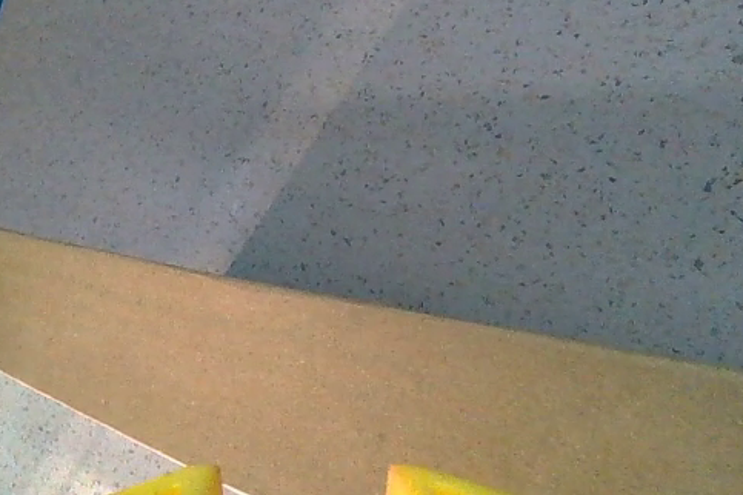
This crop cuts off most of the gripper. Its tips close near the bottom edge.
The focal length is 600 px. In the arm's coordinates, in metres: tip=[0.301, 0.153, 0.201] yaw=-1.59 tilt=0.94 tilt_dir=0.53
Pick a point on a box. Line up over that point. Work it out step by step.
Box: pixel (386, 388)
Going straight down, the gripper lands at: (577, 467)
Offset right in the picture ≈ 0.000 m
Offset up in the picture ≈ 0.019 m
Picture right, in the arm's axes = (cos(yaw), sin(yaw)) = (cos(-1.59), sin(-1.59)) = (-0.019, -1.000)
Picture up, in the arm's axes = (-sin(yaw), cos(yaw)) = (1.000, -0.019)
Move = offset right · picture right + offset up · picture up = 0.000 · (-0.019, -1.000) + 0.019 · (1.000, -0.019) = (0.019, 0.000) m
Goal = tip + move = (0.301, 0.153) + (0.019, 0.000) = (0.320, 0.153) m
Distance to move = √(0.019² + 0.000²) = 0.019 m
Already lined up (within 0.02 m)? 0.019 < 0.02, so yes
